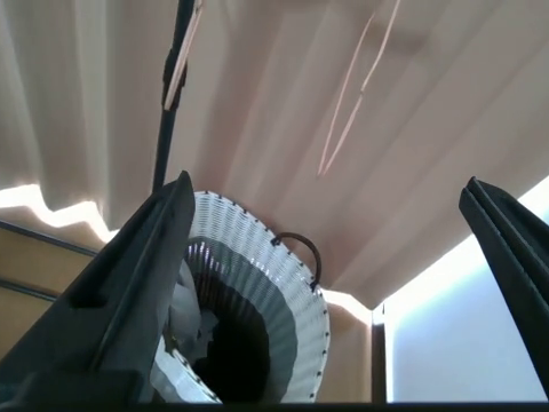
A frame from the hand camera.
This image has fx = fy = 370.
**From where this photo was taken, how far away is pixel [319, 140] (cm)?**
approx. 88.1 centimetres

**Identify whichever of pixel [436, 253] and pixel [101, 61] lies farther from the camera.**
pixel [436, 253]

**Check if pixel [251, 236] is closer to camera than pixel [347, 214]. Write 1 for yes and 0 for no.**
1

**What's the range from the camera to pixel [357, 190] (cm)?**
approx. 98.3 centimetres

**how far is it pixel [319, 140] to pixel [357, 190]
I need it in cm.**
approx. 19.2 centimetres

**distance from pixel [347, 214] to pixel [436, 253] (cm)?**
approx. 30.4 centimetres

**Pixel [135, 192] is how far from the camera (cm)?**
approx. 107.5 centimetres

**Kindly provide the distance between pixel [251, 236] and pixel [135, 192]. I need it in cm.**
approx. 40.6 centimetres

